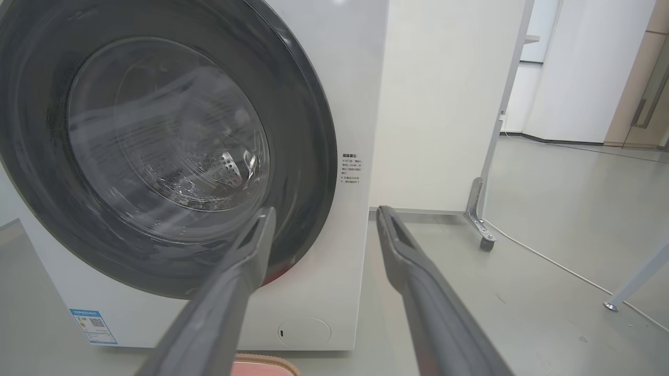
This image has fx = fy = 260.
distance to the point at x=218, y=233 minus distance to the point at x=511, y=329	-24.8 cm
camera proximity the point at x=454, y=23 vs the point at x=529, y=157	the point at x=454, y=23
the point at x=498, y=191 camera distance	157.8 cm
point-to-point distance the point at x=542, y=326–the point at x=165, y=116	100.1 cm
